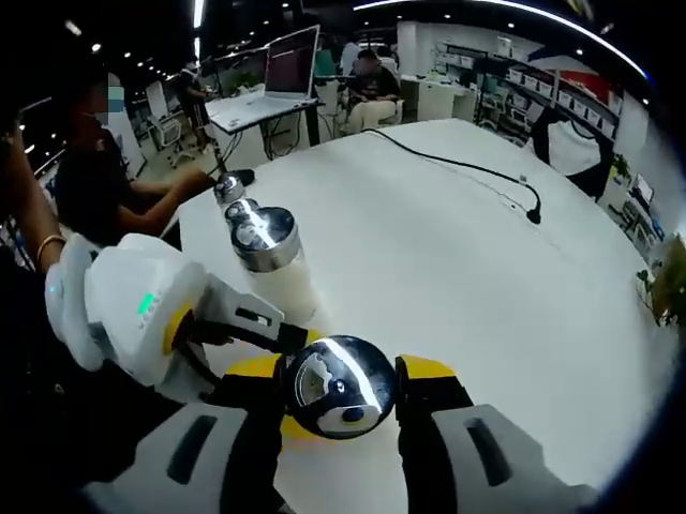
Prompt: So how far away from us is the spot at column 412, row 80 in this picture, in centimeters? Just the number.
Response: 251.7

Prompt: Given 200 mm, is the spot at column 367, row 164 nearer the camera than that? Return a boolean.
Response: false

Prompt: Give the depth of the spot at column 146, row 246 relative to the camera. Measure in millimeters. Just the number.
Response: 73

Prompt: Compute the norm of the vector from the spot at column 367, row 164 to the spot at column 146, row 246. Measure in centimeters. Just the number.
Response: 47.7

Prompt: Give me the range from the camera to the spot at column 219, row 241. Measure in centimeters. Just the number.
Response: 33.8

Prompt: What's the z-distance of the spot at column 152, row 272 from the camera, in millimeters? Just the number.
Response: 65

